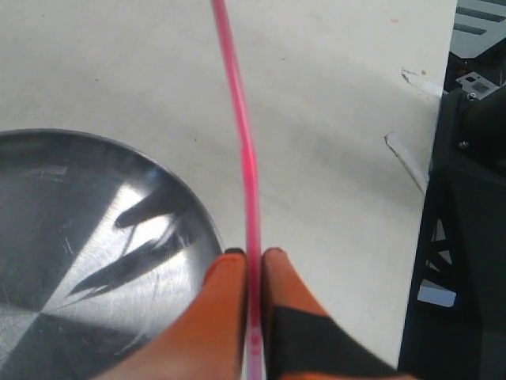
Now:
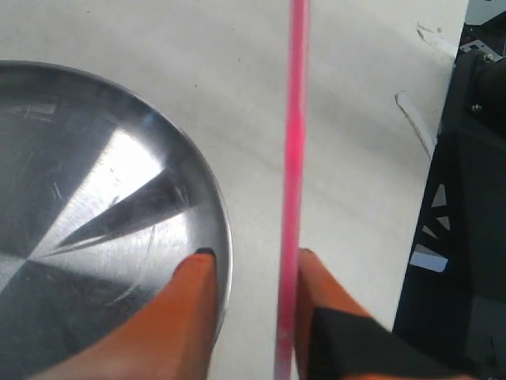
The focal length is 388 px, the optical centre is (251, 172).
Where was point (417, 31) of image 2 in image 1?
[402, 75]
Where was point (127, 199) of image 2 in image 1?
[133, 250]
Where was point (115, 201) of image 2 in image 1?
[121, 252]
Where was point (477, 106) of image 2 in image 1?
[464, 142]
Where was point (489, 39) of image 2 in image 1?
[484, 70]
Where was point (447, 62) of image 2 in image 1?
[433, 101]
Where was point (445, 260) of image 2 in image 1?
[453, 295]
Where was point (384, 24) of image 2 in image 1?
[370, 71]
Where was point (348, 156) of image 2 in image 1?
[342, 197]
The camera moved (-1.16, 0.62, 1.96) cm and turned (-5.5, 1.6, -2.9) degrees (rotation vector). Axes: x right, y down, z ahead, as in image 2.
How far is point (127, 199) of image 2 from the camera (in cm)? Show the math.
Match in image 1: (133, 250)
Lens distortion: small
Corrected for the turn = (133, 250) rotated by (5.5, -1.6, 2.9) degrees = (120, 206)
Shift in x = 120 - 127 = -7 px, too small to triangulate
Depth by eye ~ 27.3 cm
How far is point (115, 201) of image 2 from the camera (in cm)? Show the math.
Match in image 1: (121, 252)
Lens distortion: small
Corrected for the turn = (121, 252) rotated by (5.5, -1.6, 2.9) degrees = (108, 208)
Shift in x = 108 - 115 = -7 px, too small to triangulate
Depth by eye ~ 26.9 cm
